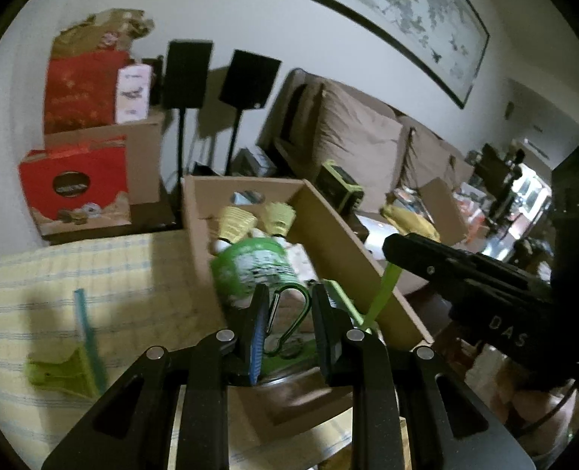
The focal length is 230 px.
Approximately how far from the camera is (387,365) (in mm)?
59

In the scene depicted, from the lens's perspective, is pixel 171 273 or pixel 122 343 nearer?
pixel 122 343

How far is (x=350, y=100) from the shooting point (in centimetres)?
75.9

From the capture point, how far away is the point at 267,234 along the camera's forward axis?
0.403 metres

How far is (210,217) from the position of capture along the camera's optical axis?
0.395 m

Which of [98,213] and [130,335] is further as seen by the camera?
[98,213]

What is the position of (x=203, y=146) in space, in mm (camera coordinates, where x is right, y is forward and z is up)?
(-384, 925, 391)

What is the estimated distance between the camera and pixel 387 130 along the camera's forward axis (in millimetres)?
868

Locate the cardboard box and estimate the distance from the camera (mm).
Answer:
(328,230), 376 mm

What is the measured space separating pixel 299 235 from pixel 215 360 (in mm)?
369

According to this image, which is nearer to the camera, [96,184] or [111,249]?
[111,249]

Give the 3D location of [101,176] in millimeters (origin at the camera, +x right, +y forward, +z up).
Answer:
(-440, 396, 136)

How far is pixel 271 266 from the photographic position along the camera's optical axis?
0.773 feet

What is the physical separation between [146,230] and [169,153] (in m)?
0.504

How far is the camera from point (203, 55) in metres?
0.458

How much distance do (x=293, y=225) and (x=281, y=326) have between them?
268 millimetres

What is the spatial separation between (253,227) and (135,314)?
0.233 m

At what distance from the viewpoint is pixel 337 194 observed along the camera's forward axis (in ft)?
1.883
